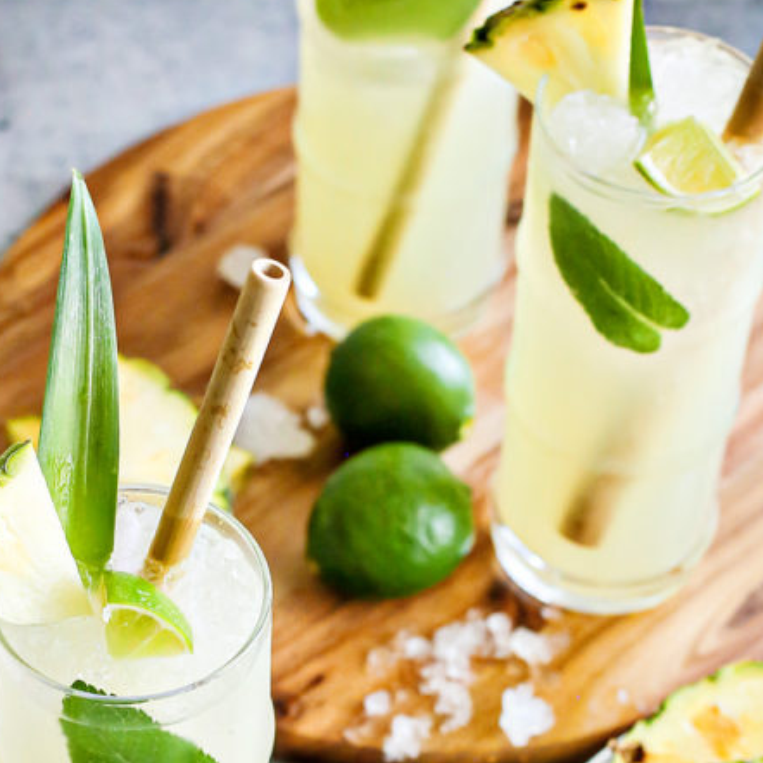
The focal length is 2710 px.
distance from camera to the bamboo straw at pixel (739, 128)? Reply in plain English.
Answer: It's 0.775 m away.
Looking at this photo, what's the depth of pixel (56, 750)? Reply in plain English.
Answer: Estimated at 0.687 m.
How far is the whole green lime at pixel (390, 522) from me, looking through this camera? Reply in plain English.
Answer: 0.852 m.
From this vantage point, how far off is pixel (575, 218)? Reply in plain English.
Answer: 0.790 m, roughly.
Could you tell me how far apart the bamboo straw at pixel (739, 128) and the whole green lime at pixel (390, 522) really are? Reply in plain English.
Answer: Roughly 0.166 m.
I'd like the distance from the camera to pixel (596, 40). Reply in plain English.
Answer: About 0.770 m from the camera.
